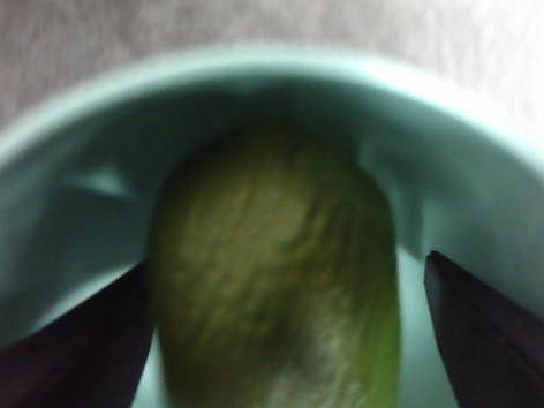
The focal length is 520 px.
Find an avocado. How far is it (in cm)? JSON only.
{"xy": [276, 270], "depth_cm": 8.7}
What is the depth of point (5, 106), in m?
0.121
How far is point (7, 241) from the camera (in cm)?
10.8
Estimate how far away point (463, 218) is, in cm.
13.6
